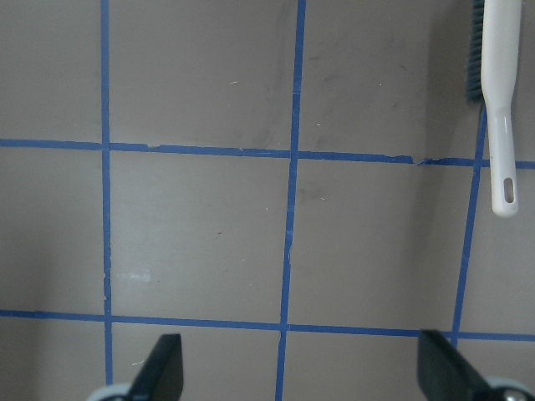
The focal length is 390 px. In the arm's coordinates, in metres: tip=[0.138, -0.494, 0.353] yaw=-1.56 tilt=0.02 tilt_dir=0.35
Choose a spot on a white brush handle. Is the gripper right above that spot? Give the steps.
White brush handle: pixel (502, 12)
Going straight down, the gripper lands at: (282, 221)
Error right in the picture ~ 0.242 m
Error up in the picture ~ 0.235 m
Picture right, in the arm's axes = (cos(yaw), sin(yaw)) = (cos(-1.56), sin(-1.56)) = (0.011, -1.000)
Picture up, in the arm's axes = (-sin(yaw), cos(yaw)) = (1.000, 0.011)
Move = error right * picture right + error up * picture up = 0.242 * (0.011, -1.000) + 0.235 * (1.000, 0.011) = (0.238, -0.239) m
Target = tip + move = (0.138, -0.494) + (0.238, -0.239) = (0.376, -0.733) m
Distance to move = sqrt(0.238**2 + (-0.239)**2) = 0.337 m
Lined up (within 0.02 m)? 0.337 >= 0.02, so no
